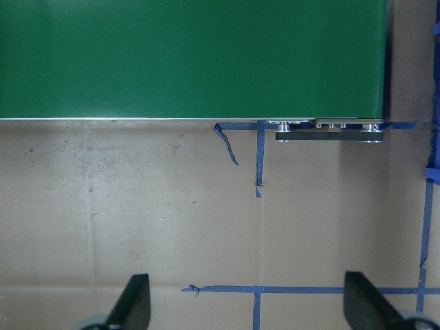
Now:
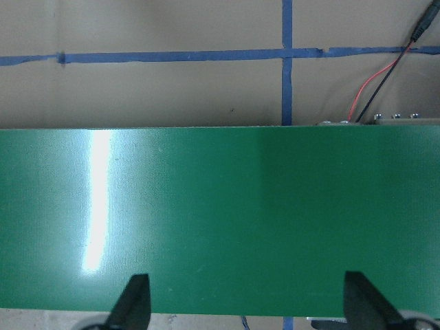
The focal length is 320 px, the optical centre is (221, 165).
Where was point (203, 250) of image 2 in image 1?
[200, 76]
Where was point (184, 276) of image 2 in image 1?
[187, 94]
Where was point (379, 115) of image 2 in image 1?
out of view
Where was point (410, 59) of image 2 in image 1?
out of view
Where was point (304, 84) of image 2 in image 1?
out of view
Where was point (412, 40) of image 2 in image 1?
out of view
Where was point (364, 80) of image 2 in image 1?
out of view
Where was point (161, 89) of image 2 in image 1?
out of view
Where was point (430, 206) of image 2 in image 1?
[354, 43]
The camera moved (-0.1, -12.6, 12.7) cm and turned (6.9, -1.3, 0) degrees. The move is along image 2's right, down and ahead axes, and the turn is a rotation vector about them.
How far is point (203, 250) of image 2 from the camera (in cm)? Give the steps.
In image 1: (200, 76)
Lens distortion: small
Without the rotation = (200, 76) rotated by (-6.9, 1.3, 0) degrees = (208, 116)
Disparity in y = 116 - 250 = -134 px
Pixels from centre = 116 - 165 = -49 px
Depth = (focal length * move down - pixels from centre * move ahead) / disparity = (320 * (-12.6) - (-49) * 12.7) / (-134) = (-4032 - (-622.3)) / (-134) = -3409.7 / (-134) = 25.4 cm
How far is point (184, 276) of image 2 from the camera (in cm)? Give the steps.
In image 1: (187, 94)
Lens distortion: small
Without the rotation = (187, 94) rotated by (-6.9, 1.3, 0) degrees = (195, 134)
Disparity in y = 134 - 276 = -142 px
Pixels from centre = 134 - 165 = -31 px
Depth = (focal length * move down - pixels from centre * move ahead) / disparity = (320 * (-12.6) - (-31) * 12.7) / (-142) = (-4032 - (-393.7)) / (-142) = -3638.3 / (-142) = 25.6 cm
